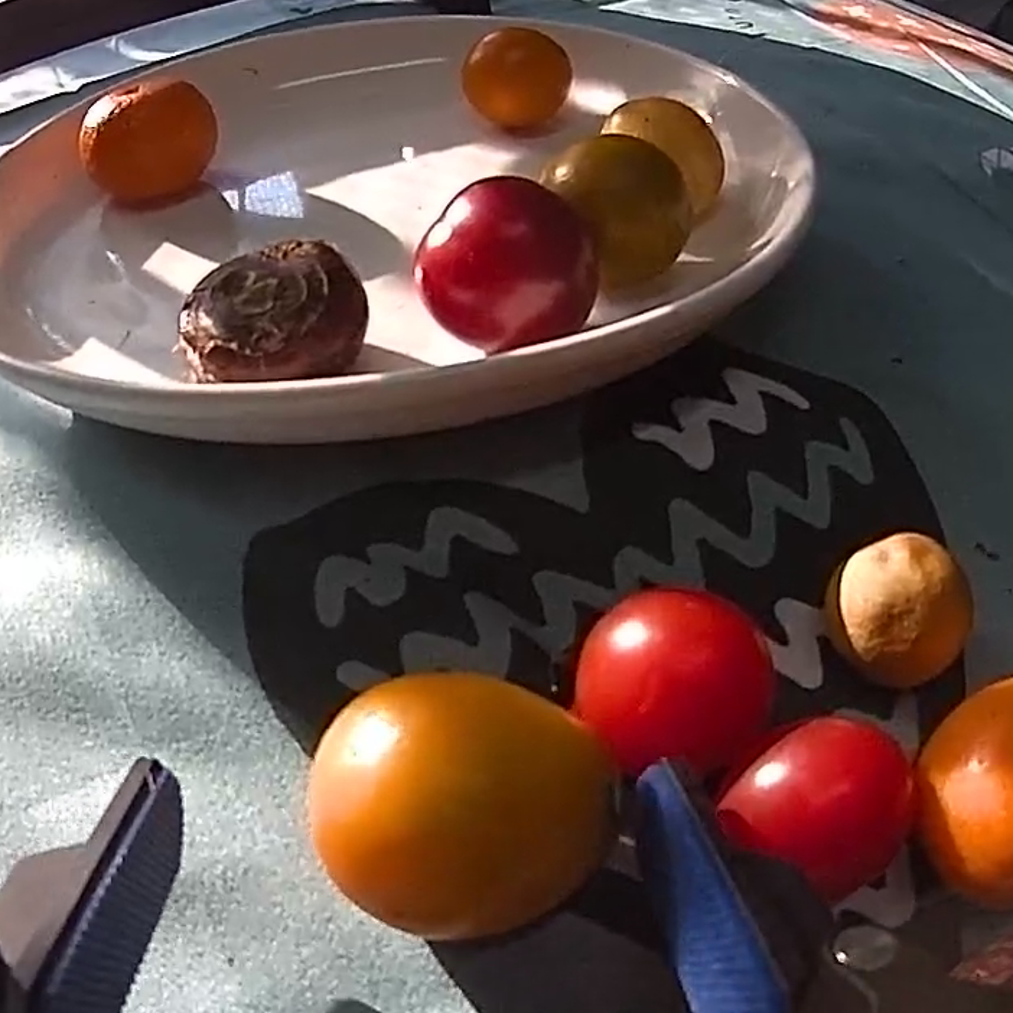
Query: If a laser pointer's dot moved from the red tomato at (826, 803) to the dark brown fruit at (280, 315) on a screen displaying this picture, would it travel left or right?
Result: Left.
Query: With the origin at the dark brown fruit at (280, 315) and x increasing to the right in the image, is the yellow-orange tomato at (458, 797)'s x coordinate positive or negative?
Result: Positive.
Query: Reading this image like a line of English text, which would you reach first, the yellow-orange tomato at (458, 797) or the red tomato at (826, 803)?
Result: The yellow-orange tomato.
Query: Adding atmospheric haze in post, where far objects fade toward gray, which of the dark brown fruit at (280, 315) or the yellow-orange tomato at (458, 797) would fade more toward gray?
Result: The dark brown fruit.
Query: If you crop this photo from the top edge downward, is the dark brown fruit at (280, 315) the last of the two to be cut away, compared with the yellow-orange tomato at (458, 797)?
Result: No.
